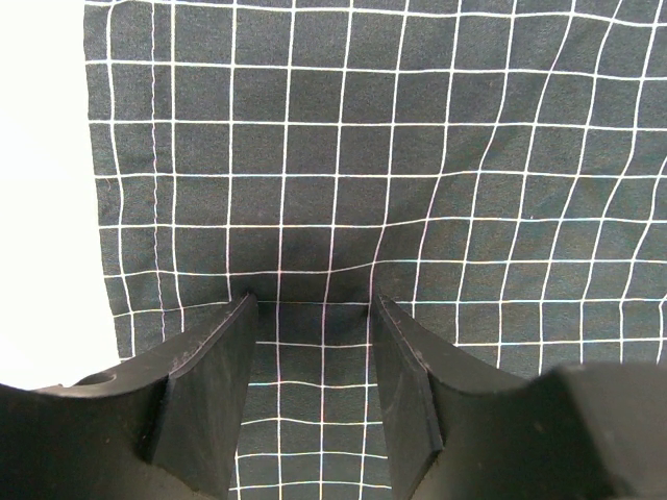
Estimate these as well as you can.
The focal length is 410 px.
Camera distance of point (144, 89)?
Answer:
12.2cm.
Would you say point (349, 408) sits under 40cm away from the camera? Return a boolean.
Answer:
True
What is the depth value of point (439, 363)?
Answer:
8.3cm.
